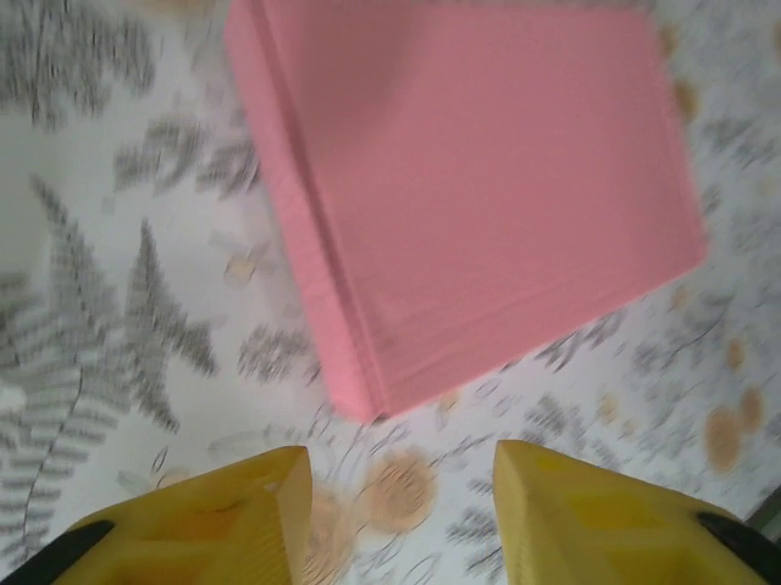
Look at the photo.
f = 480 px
The in-plane displacement between the gripper axis and the pink box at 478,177 amounts to 1.1 inches right and 1.4 inches up.
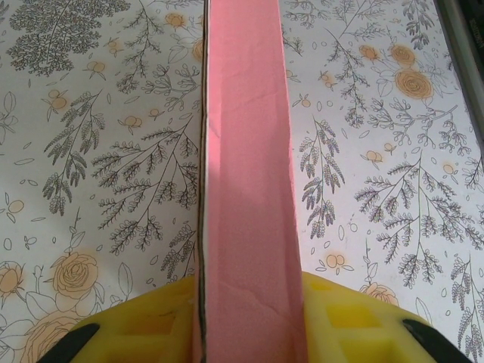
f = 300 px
The in-plane displacement between the gripper axis and the line-drawn rose at 416,86 amounts to 6.7 inches right and 1.2 inches up.
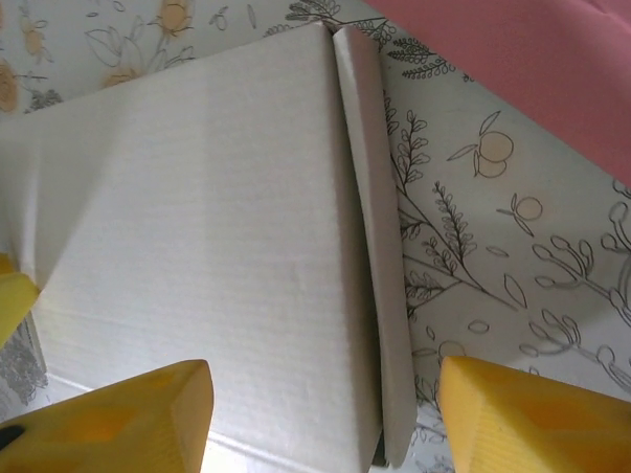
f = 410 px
The in-plane displacement between the gripper axis and the pink cardboard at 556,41 amounts to 2.2 inches right and 2.8 inches up.
